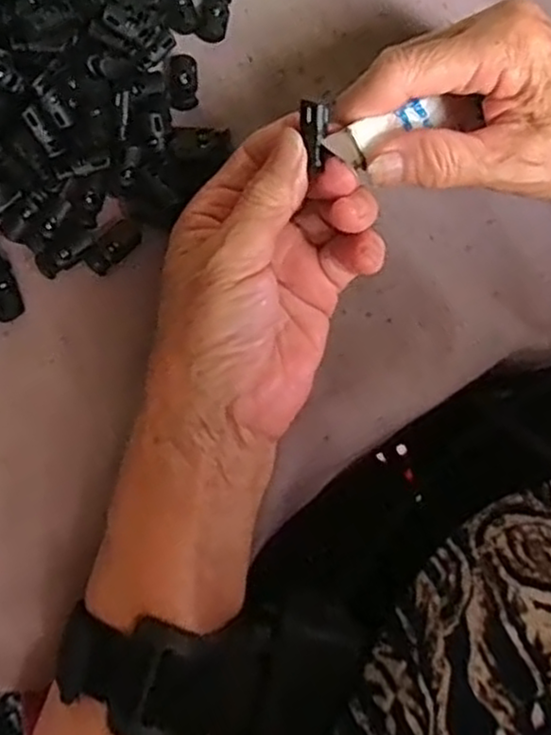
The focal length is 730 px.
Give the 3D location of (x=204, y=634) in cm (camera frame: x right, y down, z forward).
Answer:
(-2.5, 8.6, 27.7)

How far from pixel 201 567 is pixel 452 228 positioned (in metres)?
0.179

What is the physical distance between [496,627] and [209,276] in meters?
0.165

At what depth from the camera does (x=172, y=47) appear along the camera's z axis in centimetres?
33.8

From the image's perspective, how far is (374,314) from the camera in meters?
0.325

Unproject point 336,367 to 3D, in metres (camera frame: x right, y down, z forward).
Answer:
(0.025, -0.003, 0.315)

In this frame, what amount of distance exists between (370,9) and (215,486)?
242mm

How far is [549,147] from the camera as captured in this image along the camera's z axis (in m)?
0.253

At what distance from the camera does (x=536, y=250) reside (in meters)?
0.332

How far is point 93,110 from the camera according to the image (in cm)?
31.4

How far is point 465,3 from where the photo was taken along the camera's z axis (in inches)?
13.63

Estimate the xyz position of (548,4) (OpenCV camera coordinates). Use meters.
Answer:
(0.140, -0.185, 0.345)

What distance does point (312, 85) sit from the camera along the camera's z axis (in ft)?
1.119

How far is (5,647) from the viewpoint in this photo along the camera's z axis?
30.7 centimetres

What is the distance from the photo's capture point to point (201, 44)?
0.343 m
